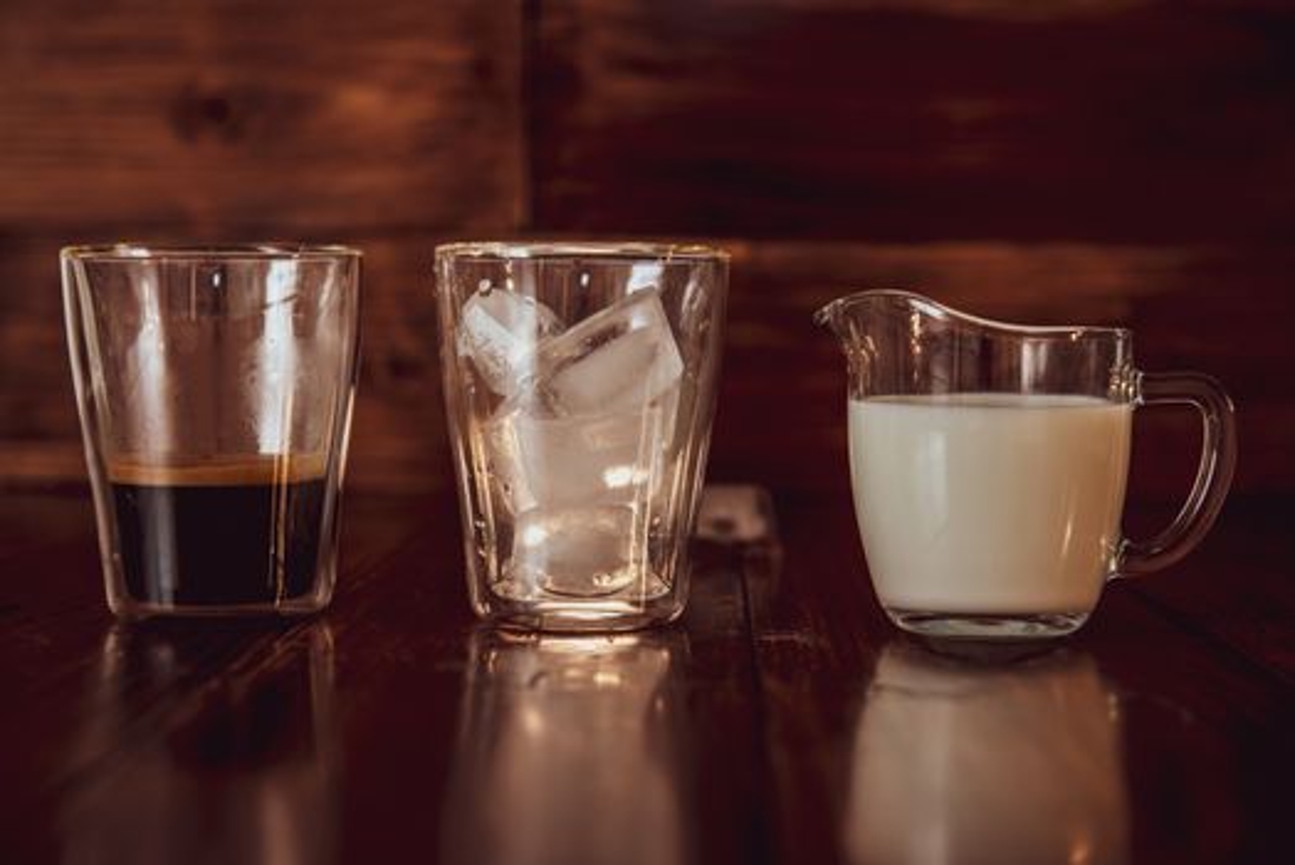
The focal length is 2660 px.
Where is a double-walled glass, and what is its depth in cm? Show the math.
Position in the image: (582, 426)
Opposite edges: (577, 628), (582, 248)
Size in pixels = √((582 − 577)² + (628 − 248)²) = 380 px
Physical size ≈ 9.4 cm
Depth = focal length × physical size ÷ size in pixels = 2660 × 9.4 ÷ 380 = 65.8 cm
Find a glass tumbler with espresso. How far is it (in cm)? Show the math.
Position in the image: (216, 418)
Opposite edges: (206, 250), (226, 611)
Size in pixels = √((226 − 206)² + (611 − 250)²) = 362 px
Physical size ≈ 9.2 cm
Depth = focal length × physical size ÷ size in pixels = 2660 × 9.2 ÷ 362 = 67.6 cm
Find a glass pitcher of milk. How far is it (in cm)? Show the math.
Position in the image: (1004, 465)
Opposite edges: (816, 317), (1192, 544)
Size in pixels = √((1192 − 816)² + (544 − 317)²) = 439 px
Physical size ≈ 10.8 cm
Depth = focal length × physical size ÷ size in pixels = 2660 × 10.8 ÷ 439 = 65.4 cm
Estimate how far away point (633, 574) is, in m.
0.669
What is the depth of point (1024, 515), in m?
0.650
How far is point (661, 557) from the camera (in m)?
0.671
